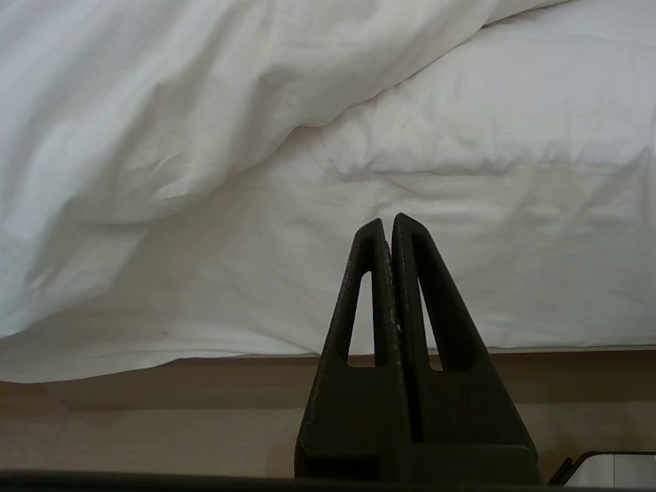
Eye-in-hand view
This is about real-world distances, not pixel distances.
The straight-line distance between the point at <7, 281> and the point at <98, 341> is 9 inches.
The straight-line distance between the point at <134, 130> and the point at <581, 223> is 14 inches.
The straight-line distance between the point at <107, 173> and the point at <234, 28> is 5 inches.
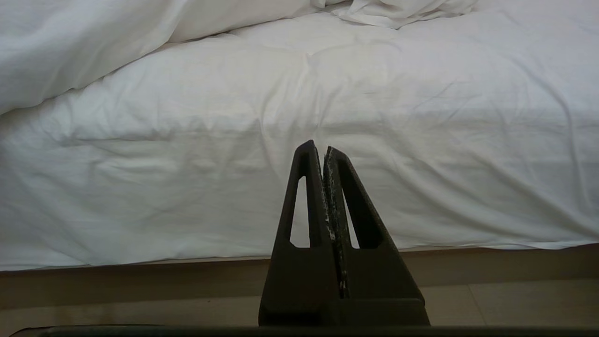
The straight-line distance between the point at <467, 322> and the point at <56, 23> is 35 inches.
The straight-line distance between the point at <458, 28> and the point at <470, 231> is 12 inches.
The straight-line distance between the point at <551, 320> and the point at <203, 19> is 37 inches.
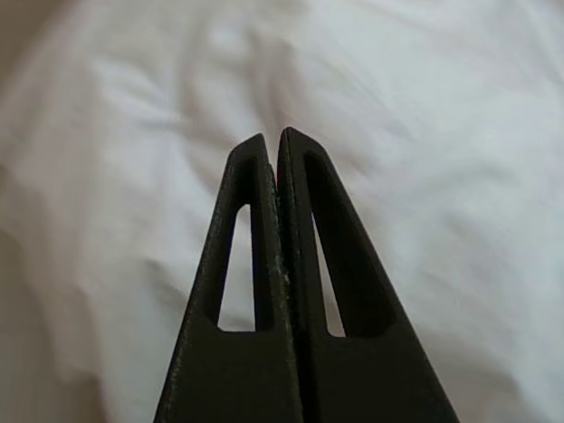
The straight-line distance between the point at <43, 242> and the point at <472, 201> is 11 inches.
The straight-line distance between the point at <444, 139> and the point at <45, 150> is 11 inches.
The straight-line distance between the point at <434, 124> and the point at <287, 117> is 3 inches.
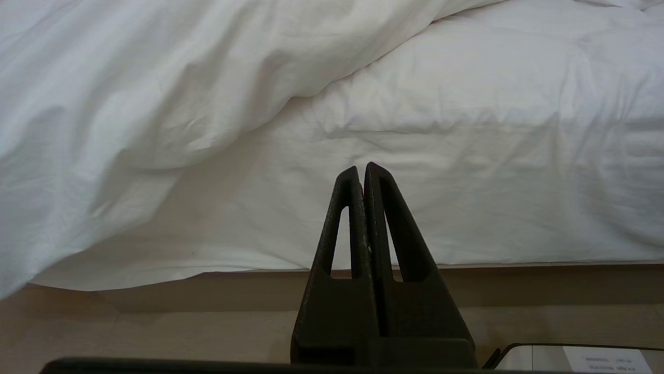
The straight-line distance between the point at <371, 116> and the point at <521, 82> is 7 inches.
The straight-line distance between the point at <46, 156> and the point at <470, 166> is 15 inches.
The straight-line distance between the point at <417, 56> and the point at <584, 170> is 9 inches.
